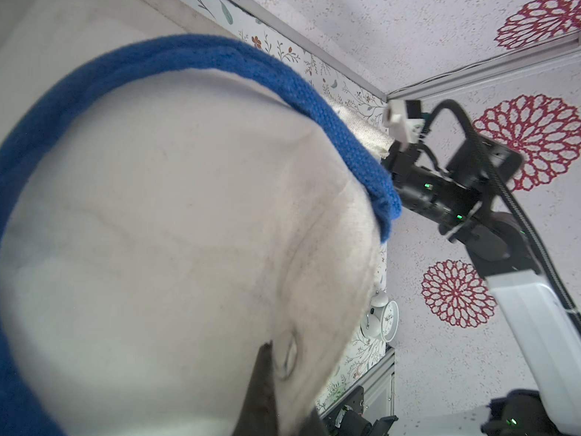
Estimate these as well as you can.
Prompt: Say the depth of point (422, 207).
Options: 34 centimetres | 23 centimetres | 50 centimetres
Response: 34 centimetres

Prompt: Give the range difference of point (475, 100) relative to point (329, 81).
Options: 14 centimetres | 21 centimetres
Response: 14 centimetres

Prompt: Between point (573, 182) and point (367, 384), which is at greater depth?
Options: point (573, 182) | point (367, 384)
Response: point (367, 384)

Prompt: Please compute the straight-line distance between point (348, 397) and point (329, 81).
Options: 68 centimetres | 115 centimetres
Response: 68 centimetres

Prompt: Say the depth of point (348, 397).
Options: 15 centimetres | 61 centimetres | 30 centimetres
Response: 61 centimetres

